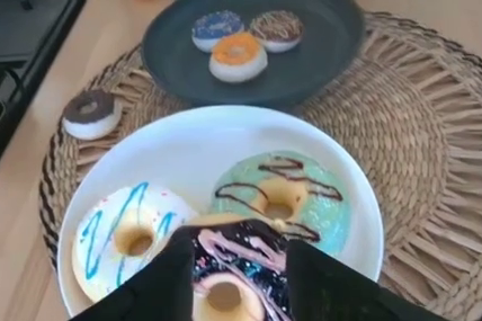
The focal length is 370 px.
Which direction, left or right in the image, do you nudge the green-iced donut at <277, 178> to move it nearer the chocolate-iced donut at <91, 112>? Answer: left
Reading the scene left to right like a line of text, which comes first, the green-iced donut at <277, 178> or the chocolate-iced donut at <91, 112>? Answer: the chocolate-iced donut
